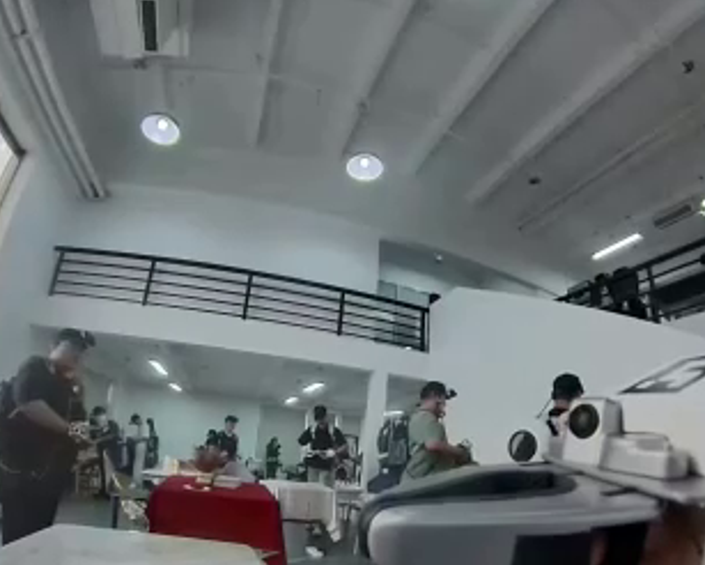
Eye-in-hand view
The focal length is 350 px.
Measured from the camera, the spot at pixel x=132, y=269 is 5.18 m away.
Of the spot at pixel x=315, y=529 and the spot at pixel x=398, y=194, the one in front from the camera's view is the spot at pixel x=315, y=529.
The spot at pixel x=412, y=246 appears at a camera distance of 7.45 m.
